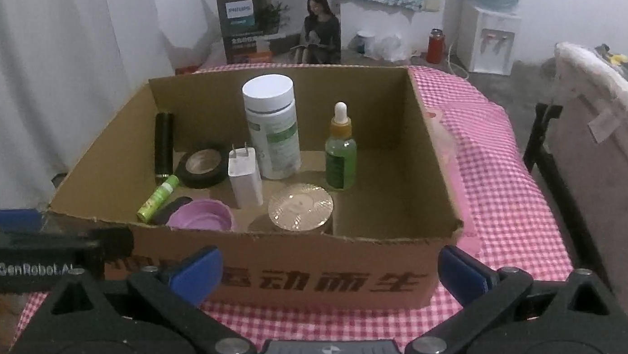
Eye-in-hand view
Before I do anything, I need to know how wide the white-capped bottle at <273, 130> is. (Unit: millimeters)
Roughly 49 mm

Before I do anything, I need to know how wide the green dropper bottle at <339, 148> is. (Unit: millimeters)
Roughly 30 mm

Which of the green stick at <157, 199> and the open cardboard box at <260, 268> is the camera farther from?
The green stick

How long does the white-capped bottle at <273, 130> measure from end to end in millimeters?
Roughly 111 mm

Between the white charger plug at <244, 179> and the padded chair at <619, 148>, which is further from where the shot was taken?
The padded chair

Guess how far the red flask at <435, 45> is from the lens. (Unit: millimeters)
Roughly 1591 mm

